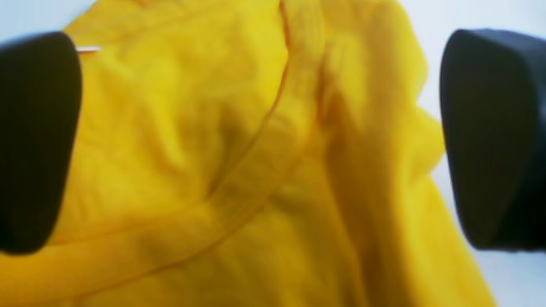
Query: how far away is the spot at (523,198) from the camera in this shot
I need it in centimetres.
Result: approximately 7.4 centimetres
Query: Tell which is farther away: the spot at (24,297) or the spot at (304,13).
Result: the spot at (304,13)
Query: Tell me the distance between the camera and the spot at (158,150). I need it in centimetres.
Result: approximately 22.7 centimetres
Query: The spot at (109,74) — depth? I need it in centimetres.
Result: approximately 23.8 centimetres
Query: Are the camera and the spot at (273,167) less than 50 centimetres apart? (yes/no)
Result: yes
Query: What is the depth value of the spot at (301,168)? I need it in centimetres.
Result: approximately 22.6 centimetres
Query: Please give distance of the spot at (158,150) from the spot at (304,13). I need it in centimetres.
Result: approximately 9.9 centimetres
